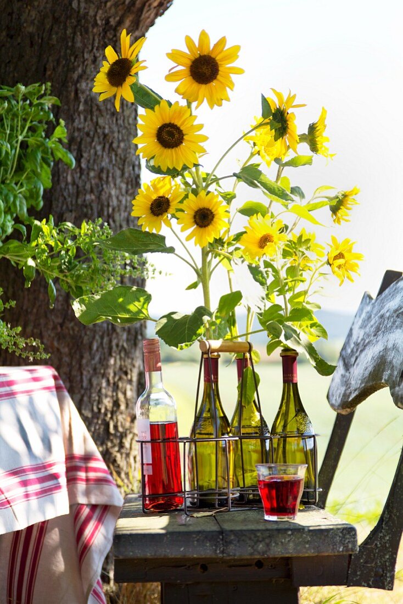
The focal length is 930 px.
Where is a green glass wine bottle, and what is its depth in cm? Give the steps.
Location: (294, 428)
Edge pixels: (283, 350), (305, 503)
Span in the image = √((305 − 283)² + (503 − 350)²) = 155 px
True span ≈ 29.2 cm
Distance = focal length × true span ÷ span in the image = 930 × 29.2 ÷ 155 = 175.2 cm
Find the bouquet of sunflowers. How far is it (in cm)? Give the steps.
Location: (218, 206)
Edge pixels: (124, 29), (319, 373)
Span in the image = √((319 − 124)² + (373 − 29)²) = 395 px
True span ≈ 71.6 cm
Distance = focal length × true span ÷ span in the image = 930 × 71.6 ÷ 395 = 168.6 cm
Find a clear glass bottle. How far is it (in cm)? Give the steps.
Location: (157, 430)
Edge pixels: (151, 339), (163, 510)
Span in the image = √((163 − 151)² + (510 − 339)²) = 171 px
True span ≈ 31.1 cm
Distance = focal length × true span ÷ span in the image = 930 × 31.1 ÷ 171 = 169.1 cm
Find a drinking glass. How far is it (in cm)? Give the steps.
Location: (281, 489)
Edge pixels: (280, 519), (281, 463)
Span in the image = √((281 − 280)² + (519 − 463)²) = 56 px
True span ≈ 9.2 cm
Distance = focal length × true span ÷ span in the image = 930 × 9.2 ÷ 56 = 152.8 cm
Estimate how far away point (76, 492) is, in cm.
219.8
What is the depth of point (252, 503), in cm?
168.4
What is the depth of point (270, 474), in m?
1.537
